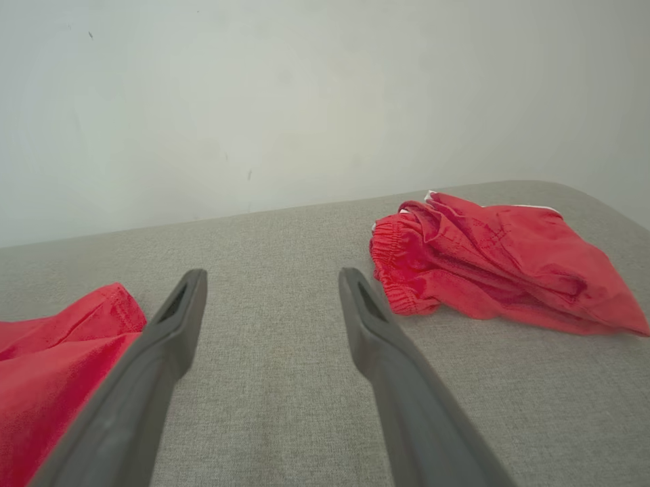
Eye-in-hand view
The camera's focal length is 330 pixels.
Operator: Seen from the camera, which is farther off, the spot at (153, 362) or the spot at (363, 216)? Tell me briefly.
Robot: The spot at (363, 216) lies farther out.
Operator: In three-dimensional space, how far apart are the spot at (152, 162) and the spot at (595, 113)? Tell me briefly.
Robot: Around 70.0 cm, point to point.
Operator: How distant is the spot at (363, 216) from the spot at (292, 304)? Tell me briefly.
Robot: 15.9 cm
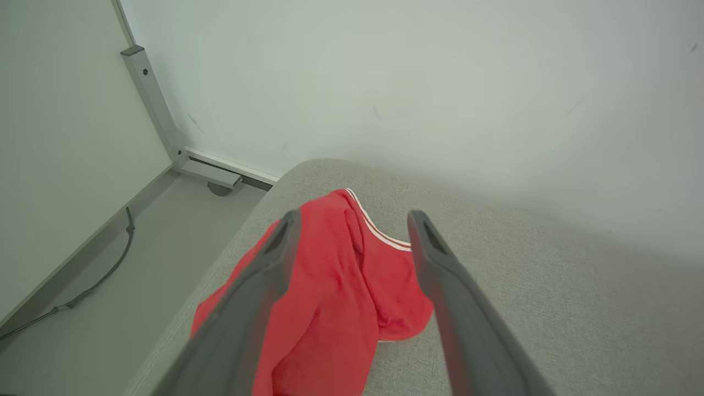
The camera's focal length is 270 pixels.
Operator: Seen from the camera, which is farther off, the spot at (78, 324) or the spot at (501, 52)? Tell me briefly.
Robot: The spot at (78, 324) lies farther out.
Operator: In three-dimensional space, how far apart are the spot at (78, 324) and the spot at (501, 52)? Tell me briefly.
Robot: Around 89.8 cm, point to point.
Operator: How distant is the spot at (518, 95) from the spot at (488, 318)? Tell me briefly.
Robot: 43.6 cm
